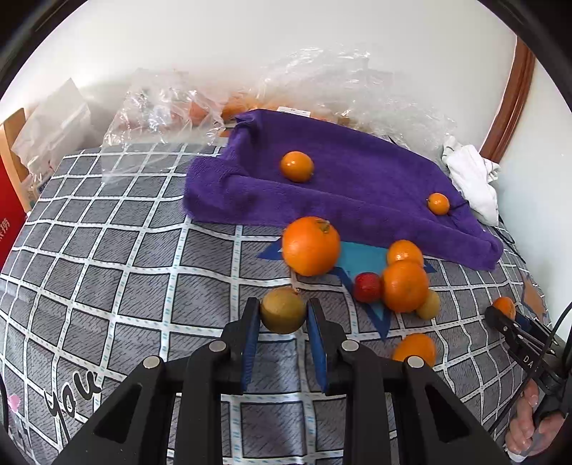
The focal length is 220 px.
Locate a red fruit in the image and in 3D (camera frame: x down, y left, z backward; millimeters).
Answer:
(366,287), at (28, -59, -145)

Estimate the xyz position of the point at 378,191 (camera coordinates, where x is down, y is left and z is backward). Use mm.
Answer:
(-70, -119, -250)

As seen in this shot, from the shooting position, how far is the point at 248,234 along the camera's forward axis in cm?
17.5

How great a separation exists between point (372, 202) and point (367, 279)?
0.392 ft

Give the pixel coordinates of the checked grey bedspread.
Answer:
[118,264]

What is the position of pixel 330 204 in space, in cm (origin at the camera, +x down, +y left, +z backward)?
(-3.4, -3.7, -16.7)

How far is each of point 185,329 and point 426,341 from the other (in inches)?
6.03

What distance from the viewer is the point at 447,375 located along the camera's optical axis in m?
0.118

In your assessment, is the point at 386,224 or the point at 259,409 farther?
the point at 386,224

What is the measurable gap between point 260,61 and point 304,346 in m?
0.465

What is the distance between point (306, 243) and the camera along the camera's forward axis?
0.141 meters

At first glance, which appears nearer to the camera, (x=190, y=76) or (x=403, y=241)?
(x=403, y=241)

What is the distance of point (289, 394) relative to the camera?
10.3cm

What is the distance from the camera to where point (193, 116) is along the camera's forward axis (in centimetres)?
23.6

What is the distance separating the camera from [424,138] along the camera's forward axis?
1.211ft

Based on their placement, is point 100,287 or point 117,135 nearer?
point 100,287

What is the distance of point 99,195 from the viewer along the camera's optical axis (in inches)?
6.76

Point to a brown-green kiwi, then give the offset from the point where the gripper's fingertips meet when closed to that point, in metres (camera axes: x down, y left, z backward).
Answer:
(282, 311), offset (-0.003, 0.000, 0.024)

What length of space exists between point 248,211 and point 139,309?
0.361 feet

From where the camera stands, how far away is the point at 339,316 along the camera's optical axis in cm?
14.3
